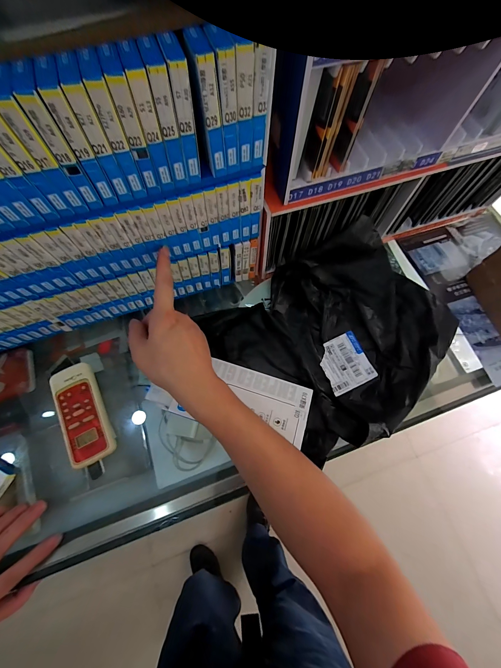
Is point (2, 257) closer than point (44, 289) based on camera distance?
Yes

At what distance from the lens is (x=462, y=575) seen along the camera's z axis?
3.507ft

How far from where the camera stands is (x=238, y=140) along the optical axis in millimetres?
228

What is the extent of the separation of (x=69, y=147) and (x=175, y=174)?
0.078m

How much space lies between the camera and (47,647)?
100.2 cm

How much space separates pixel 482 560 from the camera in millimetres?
1106

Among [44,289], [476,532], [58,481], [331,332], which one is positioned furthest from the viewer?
[476,532]

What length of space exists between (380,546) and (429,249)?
0.458 m

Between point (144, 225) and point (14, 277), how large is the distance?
0.488 feet

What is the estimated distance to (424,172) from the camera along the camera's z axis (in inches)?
13.56

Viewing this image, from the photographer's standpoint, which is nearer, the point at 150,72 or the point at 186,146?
the point at 150,72

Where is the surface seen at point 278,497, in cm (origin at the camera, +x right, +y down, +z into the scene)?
(2.7, 15.6, 25.1)

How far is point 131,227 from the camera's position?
27.3 cm

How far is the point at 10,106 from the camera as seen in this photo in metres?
0.160

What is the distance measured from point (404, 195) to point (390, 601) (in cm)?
45.7

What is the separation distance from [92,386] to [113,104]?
12.80 inches

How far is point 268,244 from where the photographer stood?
370 mm

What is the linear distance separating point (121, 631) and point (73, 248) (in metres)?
1.558

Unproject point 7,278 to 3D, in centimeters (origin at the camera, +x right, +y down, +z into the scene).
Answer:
(-25.4, -5.9, 27.6)

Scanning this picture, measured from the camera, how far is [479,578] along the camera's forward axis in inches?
42.83

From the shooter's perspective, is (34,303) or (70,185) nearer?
(70,185)

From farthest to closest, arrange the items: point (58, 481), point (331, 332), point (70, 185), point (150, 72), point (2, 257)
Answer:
point (58, 481) → point (331, 332) → point (2, 257) → point (70, 185) → point (150, 72)

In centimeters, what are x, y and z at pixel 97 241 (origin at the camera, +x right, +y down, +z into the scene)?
(-15.8, -9.6, 27.3)
